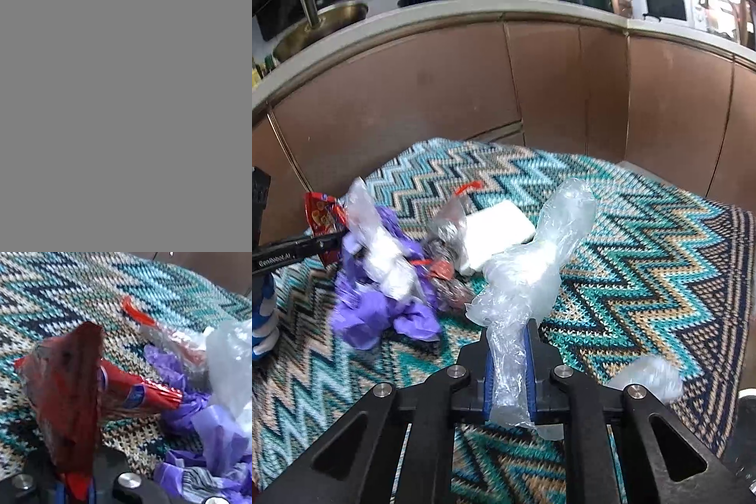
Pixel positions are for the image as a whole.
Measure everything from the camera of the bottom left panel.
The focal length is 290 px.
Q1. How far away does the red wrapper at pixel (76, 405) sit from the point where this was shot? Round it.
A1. 3 inches

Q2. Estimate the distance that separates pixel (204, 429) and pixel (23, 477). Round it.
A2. 3 inches

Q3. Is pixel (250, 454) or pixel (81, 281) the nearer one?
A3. pixel (250, 454)

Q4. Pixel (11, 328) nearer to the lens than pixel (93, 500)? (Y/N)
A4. N

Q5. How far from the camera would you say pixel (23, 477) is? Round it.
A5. 3 inches

